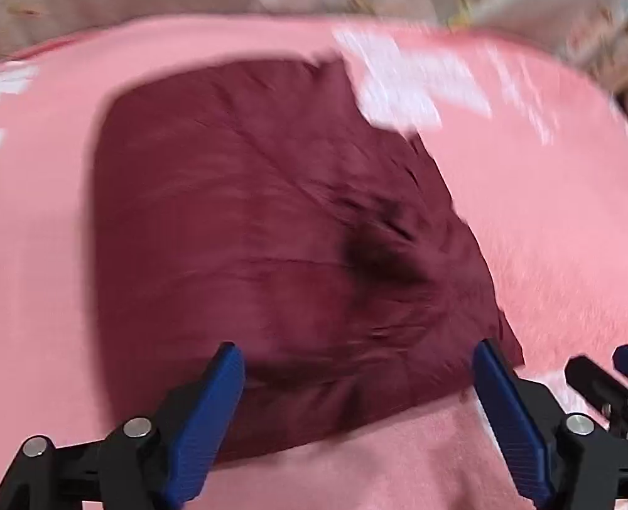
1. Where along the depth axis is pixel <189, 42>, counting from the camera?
Roughly 18.6 in.
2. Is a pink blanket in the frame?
yes
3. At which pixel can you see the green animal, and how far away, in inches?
I can't find the green animal in this picture.
